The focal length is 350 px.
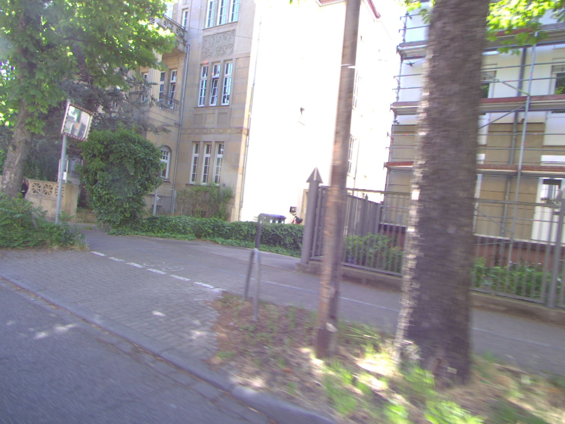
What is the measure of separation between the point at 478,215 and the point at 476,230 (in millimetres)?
130

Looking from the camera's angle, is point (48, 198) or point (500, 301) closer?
point (500, 301)

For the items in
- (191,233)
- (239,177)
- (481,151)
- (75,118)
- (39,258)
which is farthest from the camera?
(239,177)

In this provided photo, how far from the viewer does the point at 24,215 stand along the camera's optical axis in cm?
786

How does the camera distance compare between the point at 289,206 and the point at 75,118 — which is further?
the point at 289,206

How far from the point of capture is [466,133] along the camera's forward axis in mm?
2849

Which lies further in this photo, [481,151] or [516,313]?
[516,313]

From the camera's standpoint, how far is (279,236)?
49.6ft

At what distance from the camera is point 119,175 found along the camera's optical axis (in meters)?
11.7

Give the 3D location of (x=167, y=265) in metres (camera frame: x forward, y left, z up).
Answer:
(7.73, 2.48, -1.11)

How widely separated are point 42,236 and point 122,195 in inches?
143

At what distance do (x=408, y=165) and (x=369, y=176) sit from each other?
12.4 metres

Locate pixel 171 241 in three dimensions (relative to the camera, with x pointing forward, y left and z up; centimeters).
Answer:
(1143, 355, -91)

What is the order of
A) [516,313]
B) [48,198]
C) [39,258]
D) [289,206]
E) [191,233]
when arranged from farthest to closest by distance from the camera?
[289,206] > [48,198] > [191,233] > [39,258] > [516,313]

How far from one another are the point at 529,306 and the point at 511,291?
63cm

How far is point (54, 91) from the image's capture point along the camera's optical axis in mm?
9334

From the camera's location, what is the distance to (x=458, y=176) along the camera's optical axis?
113 inches

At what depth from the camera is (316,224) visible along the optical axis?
335 inches

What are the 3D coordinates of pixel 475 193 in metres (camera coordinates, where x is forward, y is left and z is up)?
(2.85, -1.64, 0.15)

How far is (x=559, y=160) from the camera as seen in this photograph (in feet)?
34.0

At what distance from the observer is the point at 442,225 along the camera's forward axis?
2891 millimetres

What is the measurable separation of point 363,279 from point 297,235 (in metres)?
8.17

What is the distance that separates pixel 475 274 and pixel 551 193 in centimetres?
1591
